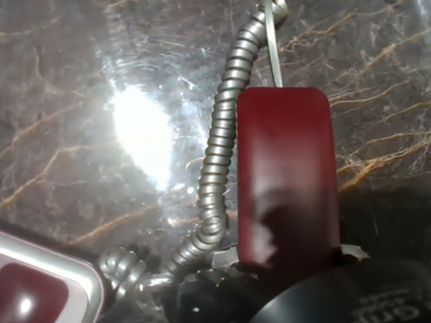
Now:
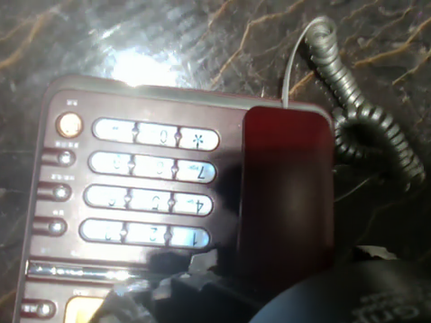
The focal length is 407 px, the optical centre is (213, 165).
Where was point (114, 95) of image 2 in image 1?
out of view
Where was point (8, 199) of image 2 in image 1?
out of view
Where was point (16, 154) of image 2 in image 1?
out of view
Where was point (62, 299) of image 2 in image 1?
out of view
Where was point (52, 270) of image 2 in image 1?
out of view
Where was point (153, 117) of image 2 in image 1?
out of view
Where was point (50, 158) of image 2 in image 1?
out of view
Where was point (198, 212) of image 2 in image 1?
out of view
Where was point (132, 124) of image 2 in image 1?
out of view
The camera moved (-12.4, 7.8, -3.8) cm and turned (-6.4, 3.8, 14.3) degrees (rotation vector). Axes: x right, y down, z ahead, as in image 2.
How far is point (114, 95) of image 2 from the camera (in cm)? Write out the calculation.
In image 1: out of view, so can't triangulate
Depth by eye ~ 22.7 cm
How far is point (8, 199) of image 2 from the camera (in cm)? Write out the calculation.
In image 1: out of view, so can't triangulate
Depth by eye ~ 25.6 cm
